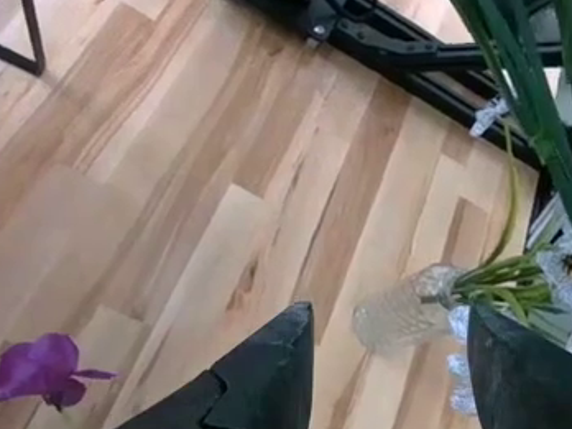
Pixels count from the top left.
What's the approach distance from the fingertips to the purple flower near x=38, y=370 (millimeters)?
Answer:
51 millimeters
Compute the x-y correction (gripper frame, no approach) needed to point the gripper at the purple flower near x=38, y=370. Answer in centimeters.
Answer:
left 11.3 centimeters / down 4.4 centimeters
